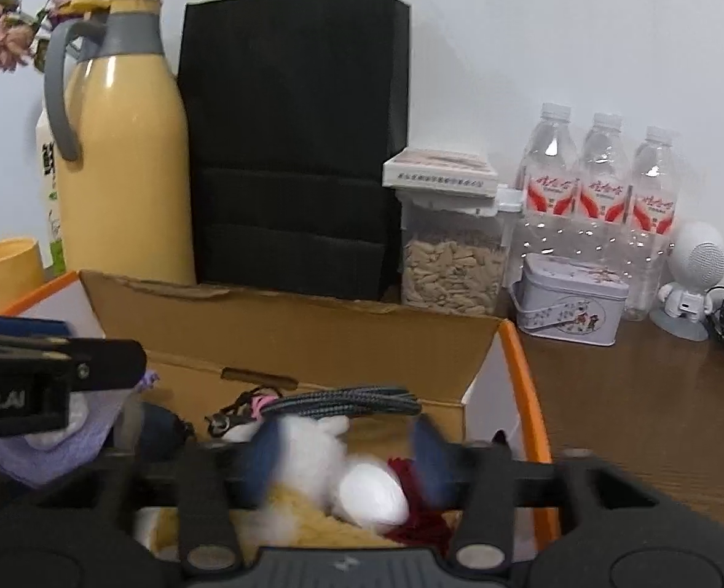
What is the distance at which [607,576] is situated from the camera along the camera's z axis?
4.6 cm

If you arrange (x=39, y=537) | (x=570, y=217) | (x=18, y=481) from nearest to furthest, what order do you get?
(x=39, y=537) < (x=18, y=481) < (x=570, y=217)

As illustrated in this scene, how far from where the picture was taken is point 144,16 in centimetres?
33.1

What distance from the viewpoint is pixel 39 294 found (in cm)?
27.4

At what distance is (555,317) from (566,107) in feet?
0.751

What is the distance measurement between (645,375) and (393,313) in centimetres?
25.8

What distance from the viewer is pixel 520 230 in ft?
1.551

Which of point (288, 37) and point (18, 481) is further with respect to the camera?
point (288, 37)

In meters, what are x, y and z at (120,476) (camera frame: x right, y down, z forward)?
(-0.045, 0.034, 0.072)

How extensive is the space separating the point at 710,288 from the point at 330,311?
455 mm

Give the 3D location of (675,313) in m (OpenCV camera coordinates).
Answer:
(0.375, 0.018, 0.453)

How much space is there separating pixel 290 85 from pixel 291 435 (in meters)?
0.360

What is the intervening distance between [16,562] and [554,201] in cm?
49.9

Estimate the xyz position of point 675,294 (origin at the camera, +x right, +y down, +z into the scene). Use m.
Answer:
(0.374, -0.005, 0.453)

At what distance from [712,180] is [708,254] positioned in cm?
11.0

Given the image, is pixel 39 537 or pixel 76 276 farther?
pixel 76 276

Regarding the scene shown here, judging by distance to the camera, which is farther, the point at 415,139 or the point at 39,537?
the point at 415,139

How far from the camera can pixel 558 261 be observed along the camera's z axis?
1.457ft

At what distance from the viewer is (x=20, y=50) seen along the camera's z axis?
370 millimetres

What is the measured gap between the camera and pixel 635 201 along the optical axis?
428 millimetres

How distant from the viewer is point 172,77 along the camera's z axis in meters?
0.378

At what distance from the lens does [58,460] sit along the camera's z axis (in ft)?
0.559

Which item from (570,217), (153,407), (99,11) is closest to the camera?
(153,407)
